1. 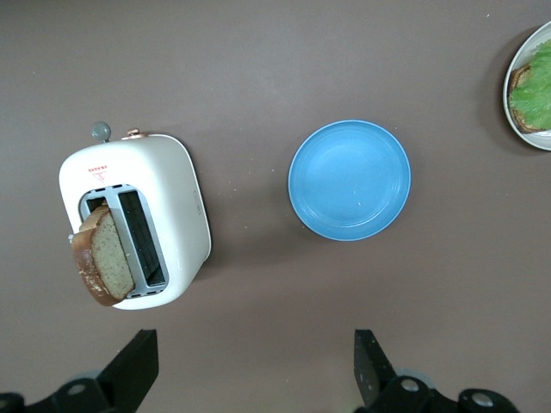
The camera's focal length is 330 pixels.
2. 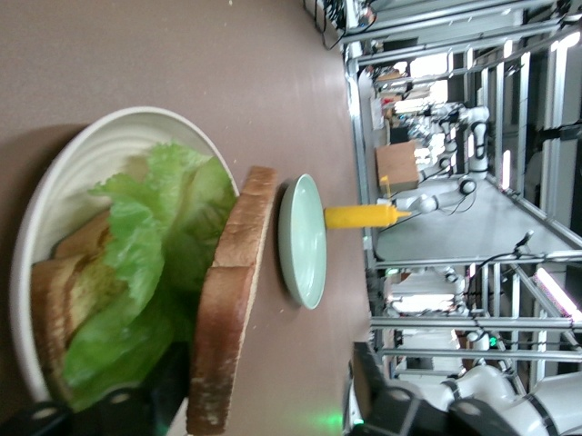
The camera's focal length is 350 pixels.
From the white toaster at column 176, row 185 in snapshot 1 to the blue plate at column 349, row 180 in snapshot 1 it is 277 mm.
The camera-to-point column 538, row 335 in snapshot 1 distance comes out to 633 mm.
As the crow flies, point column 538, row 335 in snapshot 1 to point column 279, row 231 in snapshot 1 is 538 mm.
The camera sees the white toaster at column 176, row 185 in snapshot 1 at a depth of 450 mm.
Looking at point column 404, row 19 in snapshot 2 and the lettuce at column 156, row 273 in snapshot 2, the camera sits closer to the lettuce at column 156, row 273 in snapshot 2.
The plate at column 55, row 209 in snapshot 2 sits 155 mm from the camera.
